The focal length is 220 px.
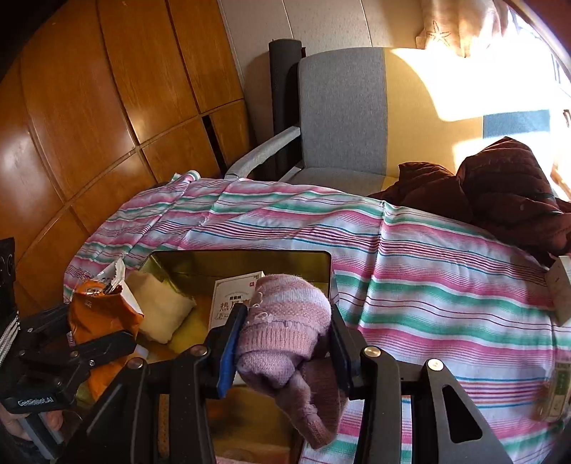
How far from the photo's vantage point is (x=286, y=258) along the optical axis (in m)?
0.226

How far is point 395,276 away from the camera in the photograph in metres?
0.229

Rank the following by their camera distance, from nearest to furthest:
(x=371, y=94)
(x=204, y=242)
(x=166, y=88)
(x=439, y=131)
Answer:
(x=204, y=242), (x=439, y=131), (x=371, y=94), (x=166, y=88)

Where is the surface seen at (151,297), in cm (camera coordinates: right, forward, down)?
(-14.1, 19.9, 4.9)

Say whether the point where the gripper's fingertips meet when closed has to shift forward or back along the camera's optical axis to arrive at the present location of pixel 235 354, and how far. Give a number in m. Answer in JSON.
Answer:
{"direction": "back", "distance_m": 0.048}

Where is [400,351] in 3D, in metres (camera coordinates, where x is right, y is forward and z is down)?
(0.107, 0.166, 0.092)

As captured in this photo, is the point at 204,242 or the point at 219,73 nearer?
the point at 204,242

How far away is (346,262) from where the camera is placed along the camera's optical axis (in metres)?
0.258

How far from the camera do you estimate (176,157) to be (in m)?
0.840

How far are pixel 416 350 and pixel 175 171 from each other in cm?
102.8

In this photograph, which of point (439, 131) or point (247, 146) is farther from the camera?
point (247, 146)

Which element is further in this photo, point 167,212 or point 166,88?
point 166,88

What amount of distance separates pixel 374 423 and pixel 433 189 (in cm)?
41.0

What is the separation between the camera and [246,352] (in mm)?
79

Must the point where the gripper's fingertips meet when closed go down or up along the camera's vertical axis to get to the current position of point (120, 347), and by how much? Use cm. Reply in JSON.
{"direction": "down", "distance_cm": 2.5}

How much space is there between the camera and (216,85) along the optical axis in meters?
0.868

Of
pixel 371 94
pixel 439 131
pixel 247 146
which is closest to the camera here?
pixel 439 131

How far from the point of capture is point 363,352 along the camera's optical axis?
7.2cm

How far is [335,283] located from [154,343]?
0.759 feet

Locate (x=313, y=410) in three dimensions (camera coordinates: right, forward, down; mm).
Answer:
(11, 66, 59)

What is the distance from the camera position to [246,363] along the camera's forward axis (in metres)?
0.077

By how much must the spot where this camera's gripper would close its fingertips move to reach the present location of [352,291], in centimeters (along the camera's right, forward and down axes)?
(7.3, 10.1, 0.7)

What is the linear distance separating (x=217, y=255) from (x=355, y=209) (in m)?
0.205

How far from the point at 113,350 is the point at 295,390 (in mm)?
112

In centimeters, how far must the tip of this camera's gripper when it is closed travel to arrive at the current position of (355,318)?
10.9

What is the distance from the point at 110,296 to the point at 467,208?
0.458 meters

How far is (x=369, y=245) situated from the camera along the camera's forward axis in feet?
0.883
